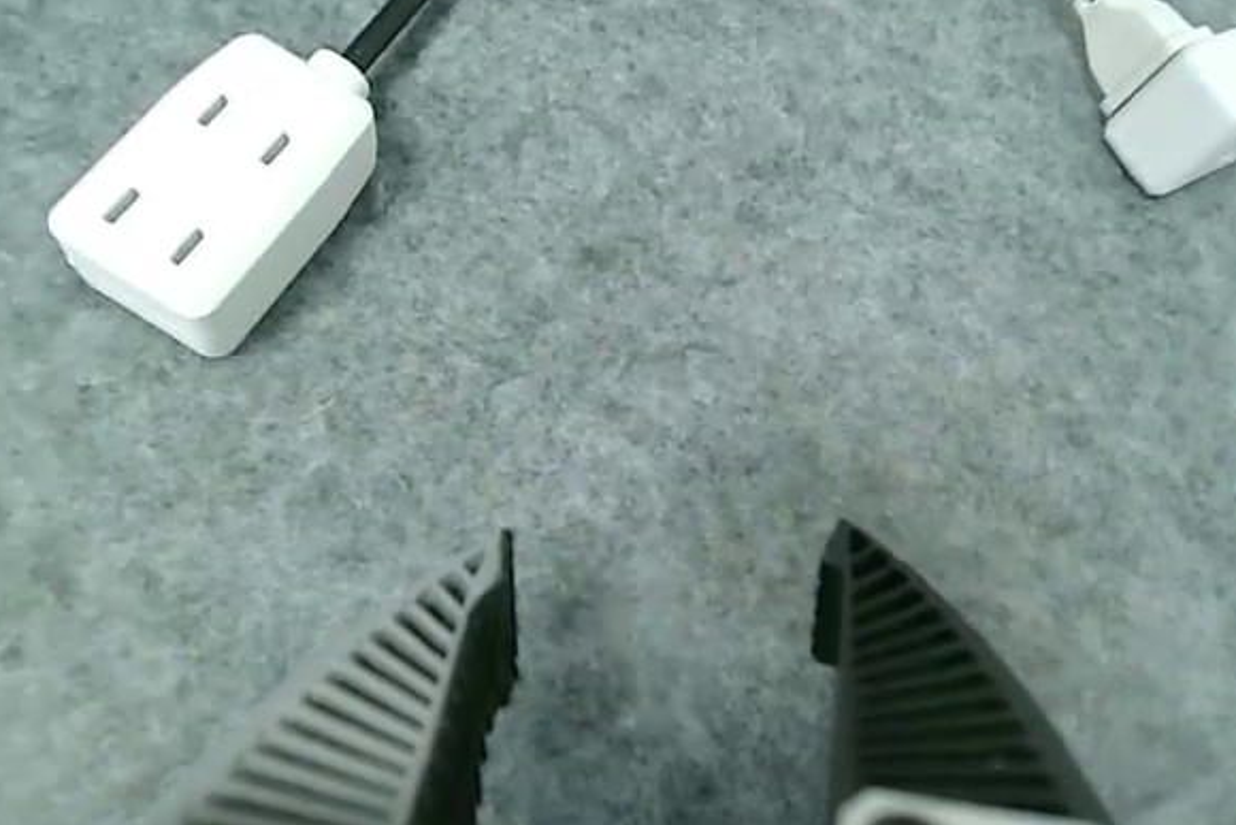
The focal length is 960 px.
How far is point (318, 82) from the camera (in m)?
0.146
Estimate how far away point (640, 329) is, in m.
0.164
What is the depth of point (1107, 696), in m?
0.160
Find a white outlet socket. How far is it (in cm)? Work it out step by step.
Pixel: (214, 186)
Endpoints: (121, 305), (331, 53)
Apparent size = √((331 - 121)² + (305 - 53)²) = 328 px
Physical size ≈ 5.1 cm
Distance from the camera = focal length × physical size / apparent size = 960 × 5.1 / 328 = 14.9 cm
